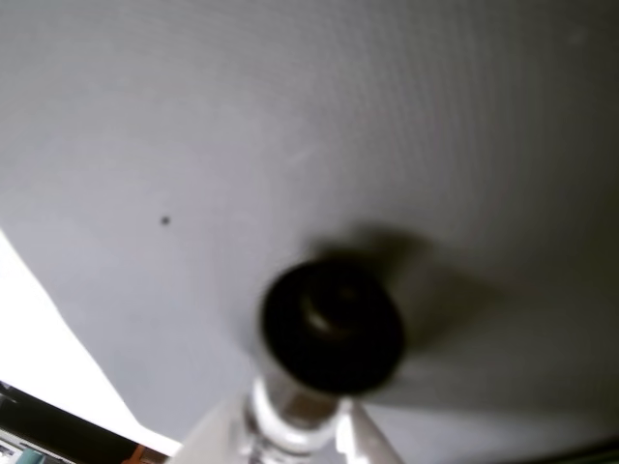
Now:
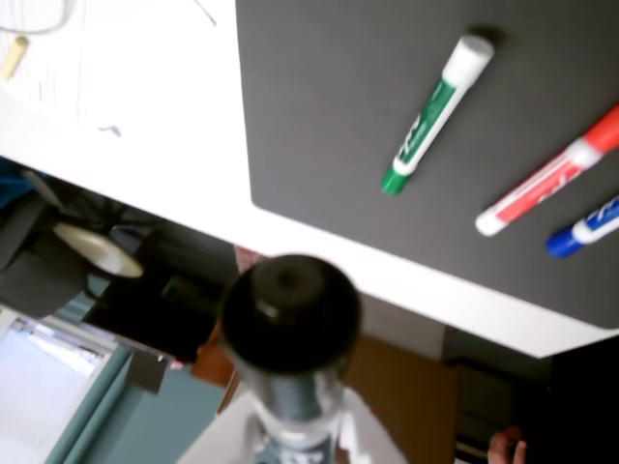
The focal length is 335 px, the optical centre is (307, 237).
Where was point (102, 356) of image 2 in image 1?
[10, 453]
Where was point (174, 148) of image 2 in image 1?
out of view
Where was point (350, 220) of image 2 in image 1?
out of view
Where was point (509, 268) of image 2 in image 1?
out of view
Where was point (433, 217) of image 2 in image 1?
out of view
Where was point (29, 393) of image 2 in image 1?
out of view
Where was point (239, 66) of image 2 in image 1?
[46, 292]
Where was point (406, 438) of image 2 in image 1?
out of view
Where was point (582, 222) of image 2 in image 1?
out of view
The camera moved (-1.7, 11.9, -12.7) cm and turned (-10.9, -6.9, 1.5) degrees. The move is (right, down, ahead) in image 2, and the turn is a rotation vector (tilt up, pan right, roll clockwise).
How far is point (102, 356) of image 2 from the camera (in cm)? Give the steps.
Match in image 1: (10, 453)
Lens distortion: too large to triangulate
Estimated depth ~ 345.2 cm
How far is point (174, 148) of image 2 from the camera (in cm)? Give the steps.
Match in image 1: out of view, so can't triangulate
Estimated depth ~ 34.5 cm
